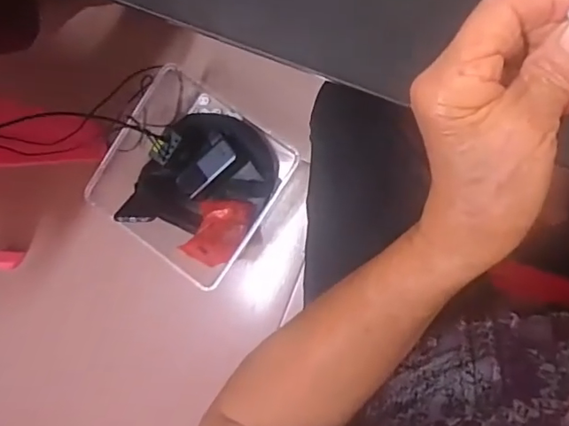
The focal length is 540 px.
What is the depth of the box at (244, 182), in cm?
102.6
